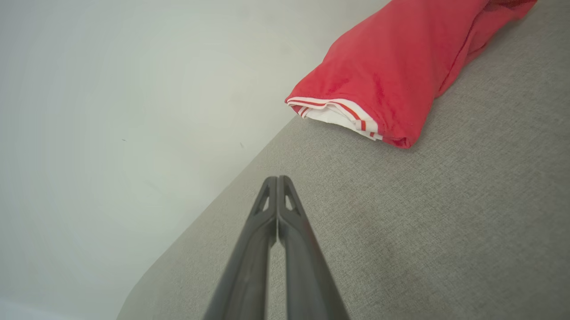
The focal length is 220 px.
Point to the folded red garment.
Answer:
(391, 75)

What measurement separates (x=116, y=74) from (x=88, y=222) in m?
0.460

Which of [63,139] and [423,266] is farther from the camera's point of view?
[63,139]

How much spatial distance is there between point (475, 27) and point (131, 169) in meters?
0.736

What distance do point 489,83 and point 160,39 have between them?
58.8 cm

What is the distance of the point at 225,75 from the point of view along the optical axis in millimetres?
534

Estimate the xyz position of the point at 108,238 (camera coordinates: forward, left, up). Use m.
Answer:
(0.687, 0.563, -0.196)

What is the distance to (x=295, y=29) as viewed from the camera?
0.513 metres

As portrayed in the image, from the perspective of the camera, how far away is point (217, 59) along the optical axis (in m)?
0.517

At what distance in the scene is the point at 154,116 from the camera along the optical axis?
55.1 centimetres

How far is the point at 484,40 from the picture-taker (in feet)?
0.643

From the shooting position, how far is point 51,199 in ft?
1.983

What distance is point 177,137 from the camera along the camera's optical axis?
0.582 m

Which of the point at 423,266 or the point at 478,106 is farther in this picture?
the point at 478,106

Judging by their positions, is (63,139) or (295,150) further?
(63,139)

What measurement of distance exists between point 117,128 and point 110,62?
15.7 cm

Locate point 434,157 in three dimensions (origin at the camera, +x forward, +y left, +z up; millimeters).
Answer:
(181, -125, 17)

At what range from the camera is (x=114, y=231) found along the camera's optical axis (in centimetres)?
67.9
